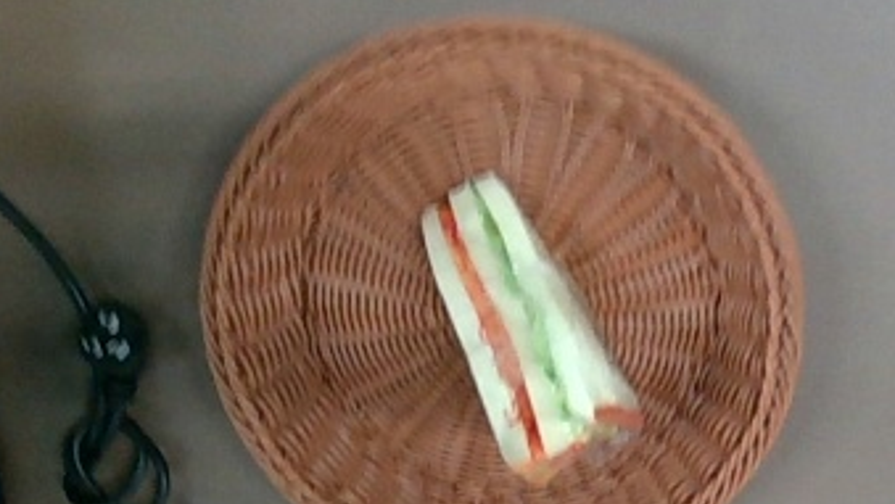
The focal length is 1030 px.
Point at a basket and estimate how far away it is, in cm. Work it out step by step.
Pixel: (312, 405)
Endpoints: (201, 304), (801, 304)
Apparent span = 801 - 201 = 600 px
Physical span ~ 29.1 cm
Depth = focal length * physical span / apparent span = 1030 * 29.1 / 600 = 50.0 cm
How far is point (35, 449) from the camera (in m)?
0.60
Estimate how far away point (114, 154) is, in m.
0.53
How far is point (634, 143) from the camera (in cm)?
50.5
